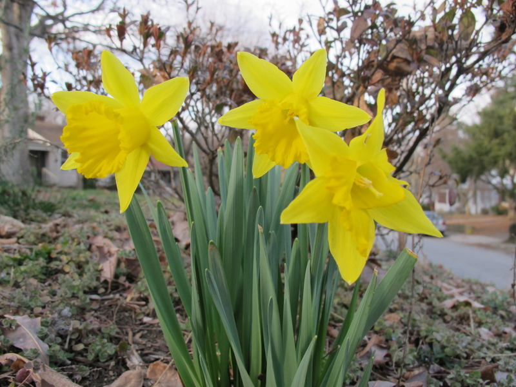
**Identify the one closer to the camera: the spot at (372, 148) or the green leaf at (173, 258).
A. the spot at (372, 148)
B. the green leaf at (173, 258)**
A

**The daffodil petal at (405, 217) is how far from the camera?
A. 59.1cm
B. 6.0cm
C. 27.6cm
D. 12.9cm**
C

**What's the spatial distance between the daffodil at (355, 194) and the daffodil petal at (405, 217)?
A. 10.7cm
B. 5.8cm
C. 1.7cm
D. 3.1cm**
D

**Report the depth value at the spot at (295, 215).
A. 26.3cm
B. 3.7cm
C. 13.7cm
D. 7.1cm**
A

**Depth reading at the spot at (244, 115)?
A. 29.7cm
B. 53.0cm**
A

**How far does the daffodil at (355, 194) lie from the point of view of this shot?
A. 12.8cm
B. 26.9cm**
B

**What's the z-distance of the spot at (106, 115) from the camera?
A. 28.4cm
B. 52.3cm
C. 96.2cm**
A

